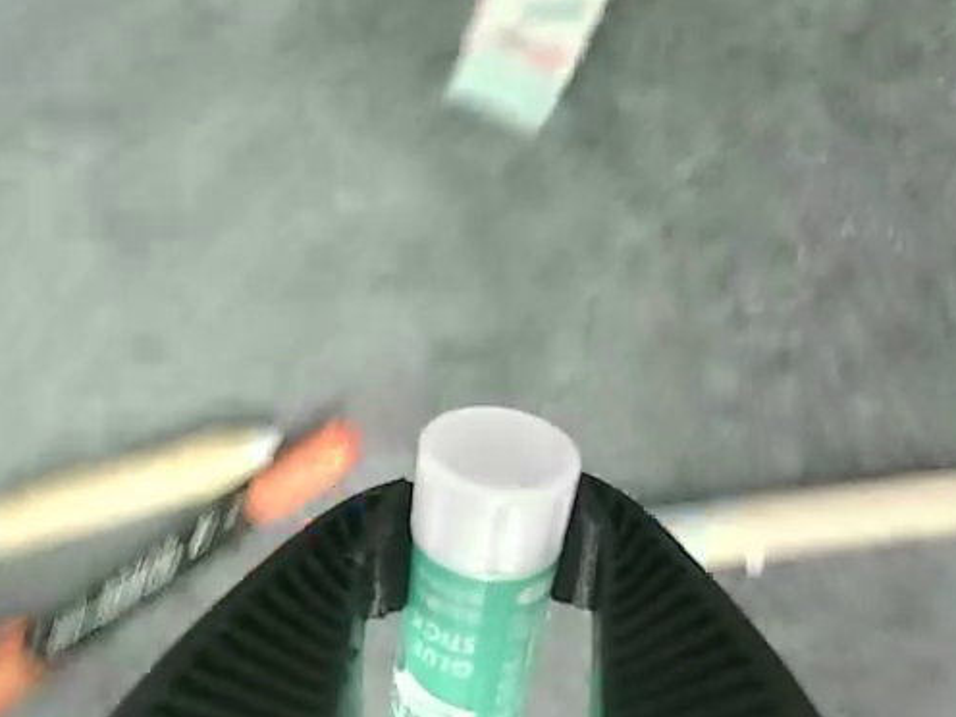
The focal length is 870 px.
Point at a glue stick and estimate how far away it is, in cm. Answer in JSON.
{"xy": [496, 478], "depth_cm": 11.5}
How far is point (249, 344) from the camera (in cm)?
18.1
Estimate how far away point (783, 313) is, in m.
0.171
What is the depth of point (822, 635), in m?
0.210
